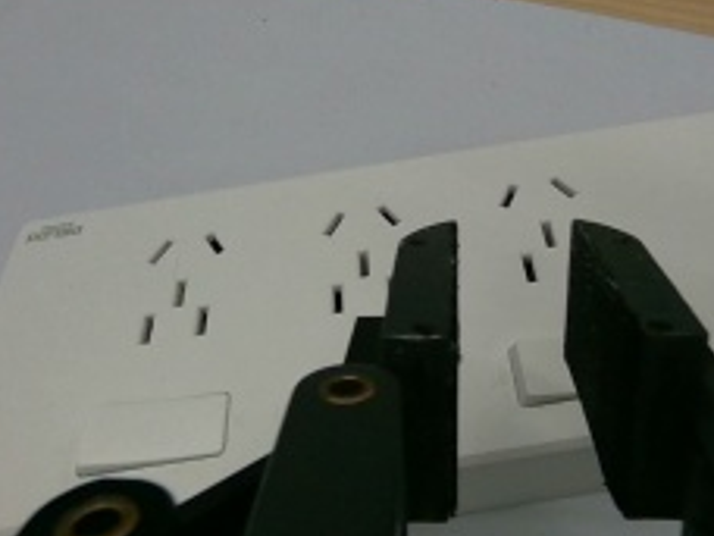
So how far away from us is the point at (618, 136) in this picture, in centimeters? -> 17.1 centimeters.
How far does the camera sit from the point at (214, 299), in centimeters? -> 16.4 centimeters.
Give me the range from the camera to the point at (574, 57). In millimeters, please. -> 232 millimeters.
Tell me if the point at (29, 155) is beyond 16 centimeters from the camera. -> Yes.
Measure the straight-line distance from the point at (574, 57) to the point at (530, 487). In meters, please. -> 0.159 meters.
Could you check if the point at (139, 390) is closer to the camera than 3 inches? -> No.
